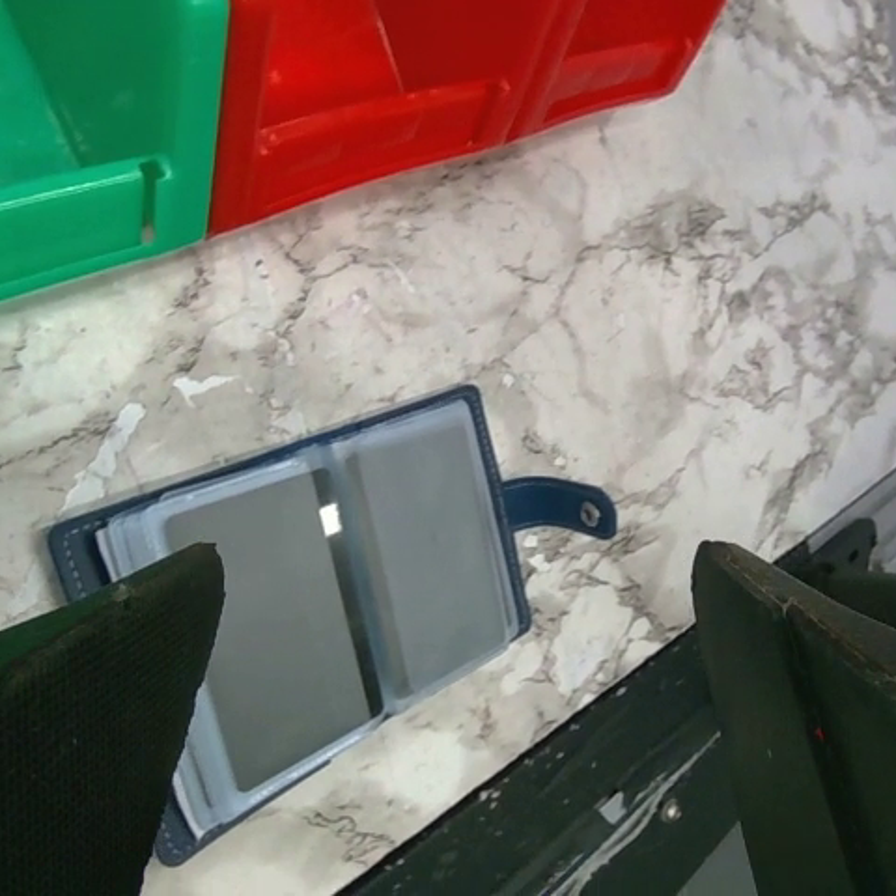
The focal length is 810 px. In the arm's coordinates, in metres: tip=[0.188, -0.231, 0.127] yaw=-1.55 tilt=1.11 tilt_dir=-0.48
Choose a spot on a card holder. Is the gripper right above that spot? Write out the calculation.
Card holder: at (359, 523)
Where the gripper would land: (182, 531)
Error right in the image ≈ 0.054 m
Error up in the image ≈ 0.001 m
Image right, in the arm's axes = (cos(yaw), sin(yaw)) = (cos(-1.55), sin(-1.55)) = (0.021, -1.000)
Image up, in the arm's axes = (-sin(yaw), cos(yaw)) = (1.000, 0.021)
Move = error right × image right + error up × image up = 0.054 × (0.021, -1.000) + 0.001 × (1.000, 0.021) = (0.002, -0.054) m
New position = tip + move = (0.188, -0.231) + (0.002, -0.054) = (0.190, -0.285) m
Length of the move = √(0.002² + (-0.054)²) = 0.054 m
Lined up (within 0.02 m)? 0.054 ≥ 0.02, so no
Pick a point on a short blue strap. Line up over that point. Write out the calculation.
Short blue strap: at (546, 503)
Where the gripper would land: (182, 531)
Error right in the image ≈ 0.142 m
Error up in the image ≈ 0.006 m
Image right, in the arm's axes = (cos(yaw), sin(yaw)) = (cos(-1.55), sin(-1.55)) = (0.021, -1.000)
Image up, in the arm's axes = (-sin(yaw), cos(yaw)) = (1.000, 0.021)
Move = error right × image right + error up × image up = 0.142 × (0.021, -1.000) + 0.006 × (1.000, 0.021) = (0.009, -0.142) m
New position = tip + move = (0.188, -0.231) + (0.009, -0.142) = (0.197, -0.373) m
Length of the move = √(0.009² + (-0.142)²) = 0.142 m
Already lined up (within 0.02 m)? 0.142 ≥ 0.02, so no
